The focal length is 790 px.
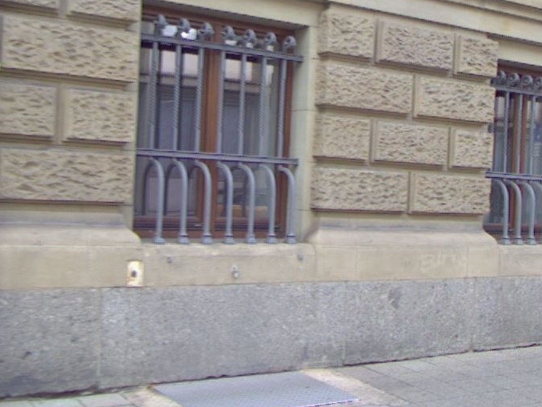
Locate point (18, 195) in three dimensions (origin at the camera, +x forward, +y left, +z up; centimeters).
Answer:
(488, 161, 4)

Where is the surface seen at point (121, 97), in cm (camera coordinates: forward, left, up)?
(519, 101, 68)

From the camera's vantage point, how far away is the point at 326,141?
20.3ft

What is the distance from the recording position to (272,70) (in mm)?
6502

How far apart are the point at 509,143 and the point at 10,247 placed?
16.8 ft

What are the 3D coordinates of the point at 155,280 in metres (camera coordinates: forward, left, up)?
(5.32, 0.80, -0.50)

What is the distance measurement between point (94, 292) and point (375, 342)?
99.3 inches

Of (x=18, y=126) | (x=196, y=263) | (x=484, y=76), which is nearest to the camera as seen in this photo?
(x=18, y=126)

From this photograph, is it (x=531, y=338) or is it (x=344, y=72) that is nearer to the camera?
(x=344, y=72)

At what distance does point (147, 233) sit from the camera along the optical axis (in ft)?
17.6

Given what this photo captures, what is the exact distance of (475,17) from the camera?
7.18m

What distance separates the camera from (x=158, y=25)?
5.71 meters

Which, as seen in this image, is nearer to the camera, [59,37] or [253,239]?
[59,37]

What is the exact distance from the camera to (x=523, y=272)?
24.4 feet

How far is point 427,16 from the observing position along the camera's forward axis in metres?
6.83

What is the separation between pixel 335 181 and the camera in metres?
6.28

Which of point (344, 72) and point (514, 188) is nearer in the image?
point (344, 72)

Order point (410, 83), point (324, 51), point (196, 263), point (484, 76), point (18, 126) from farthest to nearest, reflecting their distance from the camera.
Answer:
point (484, 76), point (410, 83), point (324, 51), point (196, 263), point (18, 126)

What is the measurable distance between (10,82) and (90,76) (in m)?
0.55

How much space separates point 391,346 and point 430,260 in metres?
0.78

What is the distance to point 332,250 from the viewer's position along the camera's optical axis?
6161 mm

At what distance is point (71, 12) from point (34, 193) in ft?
3.76

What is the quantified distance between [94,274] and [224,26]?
79.2 inches
